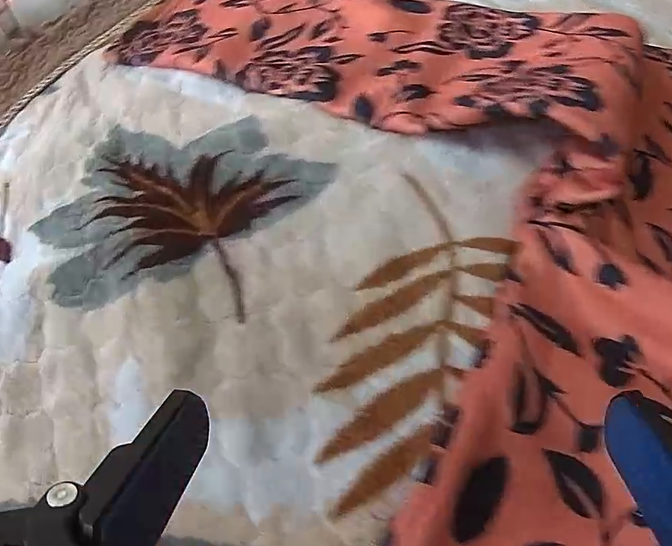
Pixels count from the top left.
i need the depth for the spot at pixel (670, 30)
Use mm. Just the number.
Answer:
291
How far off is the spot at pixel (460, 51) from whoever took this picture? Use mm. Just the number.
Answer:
264
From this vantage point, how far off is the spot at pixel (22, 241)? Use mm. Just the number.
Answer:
220
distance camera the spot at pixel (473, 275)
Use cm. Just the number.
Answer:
19.4
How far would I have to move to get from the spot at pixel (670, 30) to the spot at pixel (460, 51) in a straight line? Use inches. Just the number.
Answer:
8.9
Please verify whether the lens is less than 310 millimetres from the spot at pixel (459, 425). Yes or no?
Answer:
Yes.
